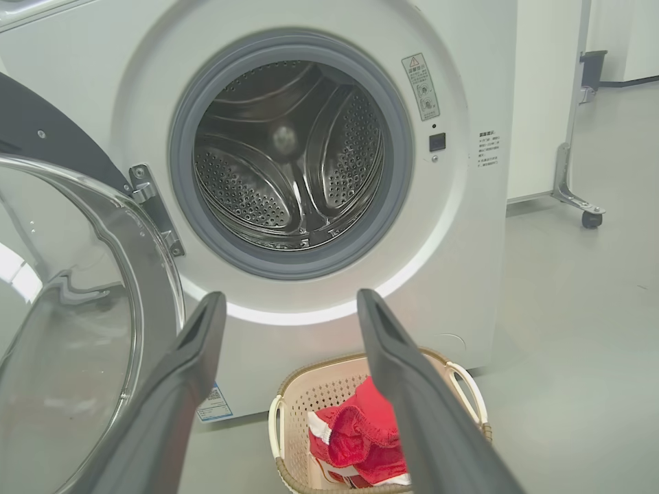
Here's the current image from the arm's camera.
How distant is the surface at (537,108) from the surface at (176,278)? About 1079 mm.
How far is the surface at (618,213) from the surface at (627,250)? Best guess: 228 mm.
the surface at (655,132) further from lens than the surface at (648,286) yes
